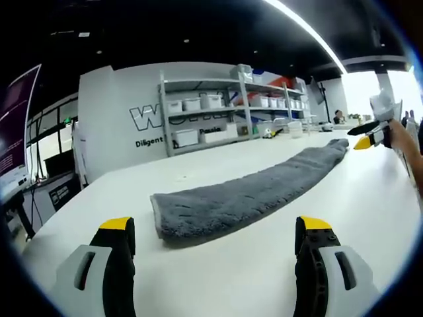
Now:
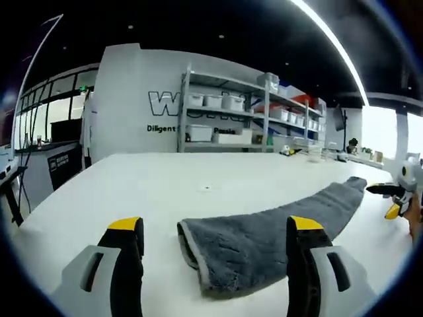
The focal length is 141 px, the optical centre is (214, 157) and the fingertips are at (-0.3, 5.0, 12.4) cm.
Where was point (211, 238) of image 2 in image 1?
[171, 202]
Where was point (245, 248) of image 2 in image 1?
[198, 206]
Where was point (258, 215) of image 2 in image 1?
[217, 184]
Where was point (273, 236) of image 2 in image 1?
[227, 196]
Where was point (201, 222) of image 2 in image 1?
[167, 194]
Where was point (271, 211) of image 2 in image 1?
[233, 180]
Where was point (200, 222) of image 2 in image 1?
[166, 195]
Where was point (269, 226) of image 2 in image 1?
[226, 190]
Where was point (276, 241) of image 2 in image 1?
[228, 199]
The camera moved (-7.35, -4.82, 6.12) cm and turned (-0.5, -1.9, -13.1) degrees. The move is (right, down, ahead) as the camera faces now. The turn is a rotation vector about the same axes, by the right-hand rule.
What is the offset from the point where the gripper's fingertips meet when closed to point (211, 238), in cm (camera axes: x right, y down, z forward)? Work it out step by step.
Match in image 1: (171, 202)
Lens distortion: too large to triangulate
Depth by eye ≈ 15.7 cm
Right of the camera ≈ -0.4 cm
Down from the camera ≈ 10.1 cm
Offset = (right, down, depth) - fingertips = (-0.4, 10.1, 15.7) - (-0.3, 5.0, 12.4) = (-0.1, 5.1, 3.3) cm
Would closing now pinch that exact spot? no
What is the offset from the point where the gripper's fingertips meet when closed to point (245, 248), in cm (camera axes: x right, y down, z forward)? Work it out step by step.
Match in image 1: (198, 206)
Lens distortion: too large to triangulate
Depth by eye ≈ 14.6 cm
Right of the camera ≈ 3.9 cm
Down from the camera ≈ 11.3 cm
Offset = (right, down, depth) - fingertips = (3.9, 11.3, 14.6) - (-0.3, 5.0, 12.4) = (4.2, 6.3, 2.2) cm
Would closing now pinch that exact spot? no
